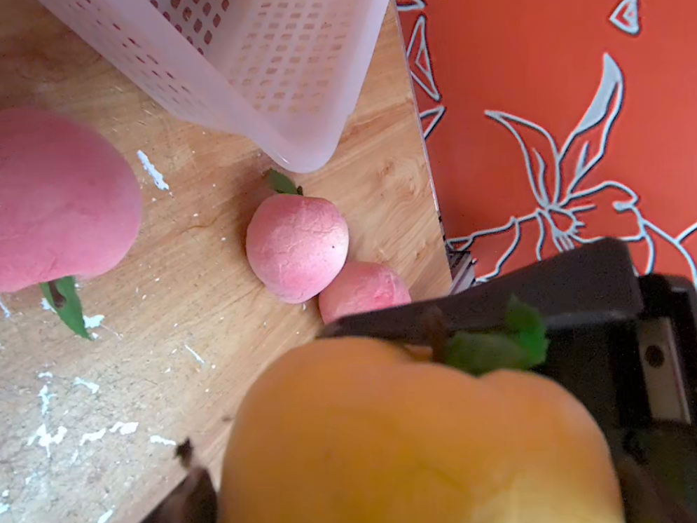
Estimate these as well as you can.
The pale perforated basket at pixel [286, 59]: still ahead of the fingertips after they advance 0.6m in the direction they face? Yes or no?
no
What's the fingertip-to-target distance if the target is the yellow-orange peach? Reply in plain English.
The distance separating the yellow-orange peach from the fingertips is 0.030m.
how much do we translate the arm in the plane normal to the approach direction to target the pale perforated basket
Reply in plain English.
Relative to where the gripper currently aims, the pale perforated basket lies 0.077m left and 0.037m up.
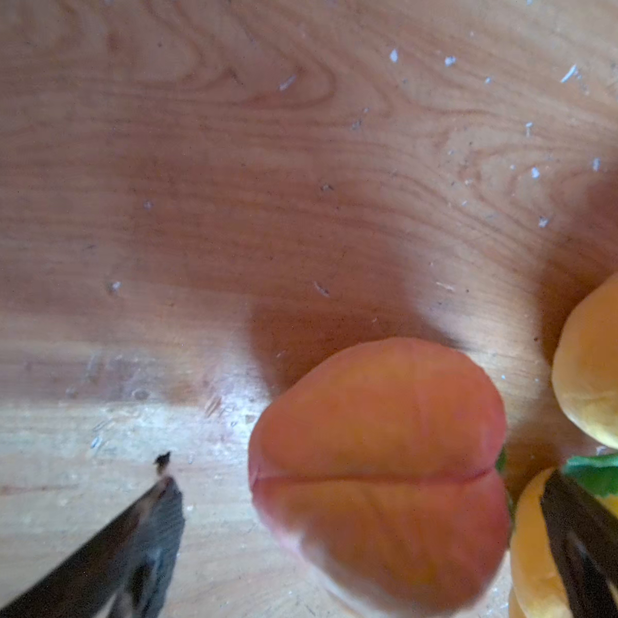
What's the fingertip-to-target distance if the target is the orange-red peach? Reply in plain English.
The distance separating the orange-red peach from the fingertips is 0.026m.
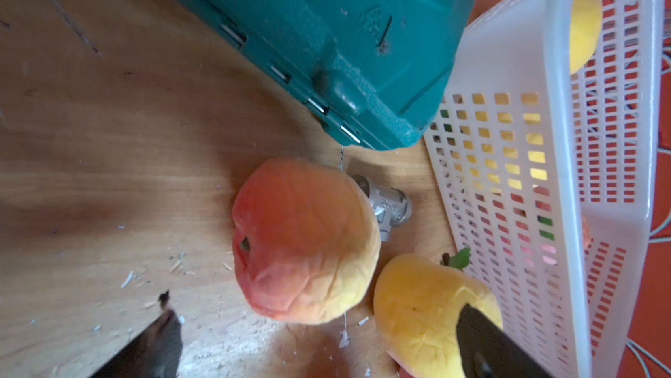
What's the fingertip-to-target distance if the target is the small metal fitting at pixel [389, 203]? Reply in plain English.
The distance separating the small metal fitting at pixel [389, 203] from the fingertips is 0.111m.
